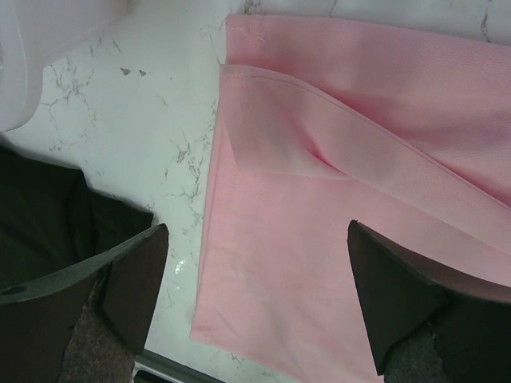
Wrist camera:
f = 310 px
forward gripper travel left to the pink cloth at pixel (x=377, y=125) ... 5.9 cm
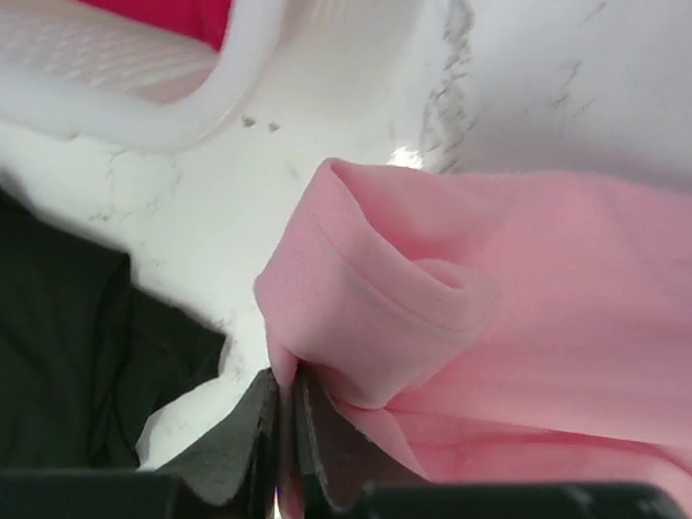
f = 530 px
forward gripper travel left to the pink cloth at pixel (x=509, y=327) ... 5.6 cm
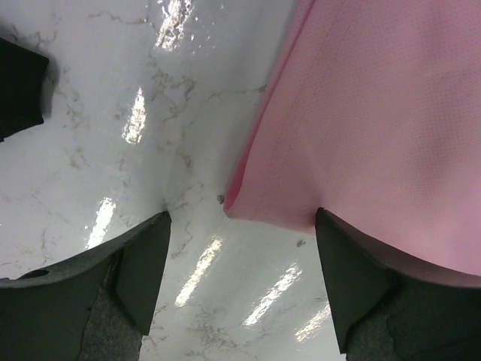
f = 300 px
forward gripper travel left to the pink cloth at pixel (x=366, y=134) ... 2.0 cm
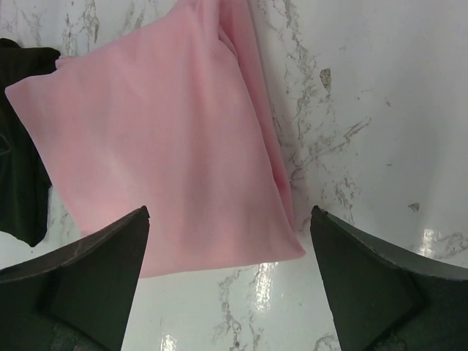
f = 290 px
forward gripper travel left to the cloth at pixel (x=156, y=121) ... 8.4 cm
